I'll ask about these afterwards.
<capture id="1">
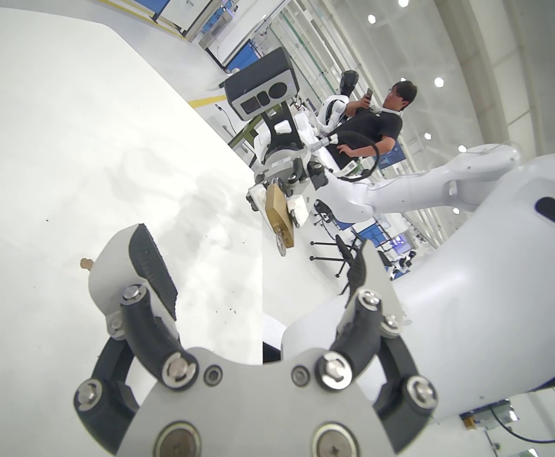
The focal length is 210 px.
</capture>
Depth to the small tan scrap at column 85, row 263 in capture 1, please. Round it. 18 cm
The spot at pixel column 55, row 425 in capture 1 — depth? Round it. 11 cm
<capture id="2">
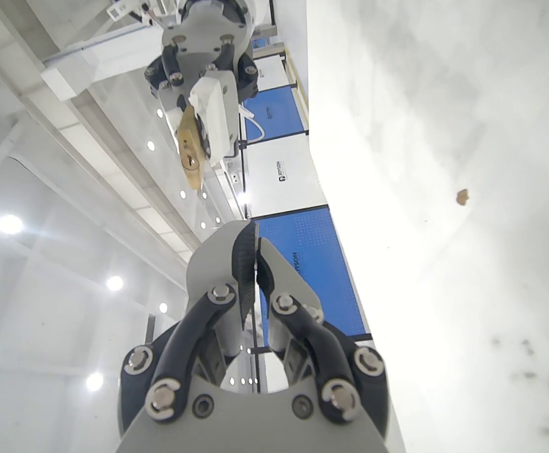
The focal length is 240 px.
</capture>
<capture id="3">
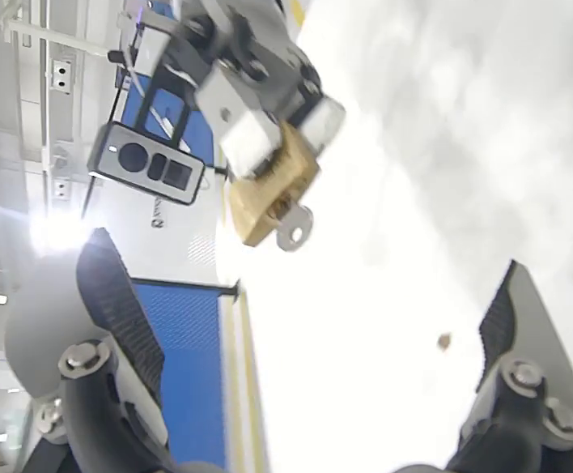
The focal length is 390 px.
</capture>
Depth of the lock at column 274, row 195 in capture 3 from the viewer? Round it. 17 cm
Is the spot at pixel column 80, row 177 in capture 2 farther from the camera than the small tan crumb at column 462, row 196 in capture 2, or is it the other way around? the spot at pixel column 80, row 177 in capture 2
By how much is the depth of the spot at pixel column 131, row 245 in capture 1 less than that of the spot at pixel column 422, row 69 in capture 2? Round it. 12 cm
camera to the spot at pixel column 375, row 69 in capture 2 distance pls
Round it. 29 cm
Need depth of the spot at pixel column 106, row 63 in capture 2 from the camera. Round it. 335 cm
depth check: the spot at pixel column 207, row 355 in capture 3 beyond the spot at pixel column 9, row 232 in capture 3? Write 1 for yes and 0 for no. 0
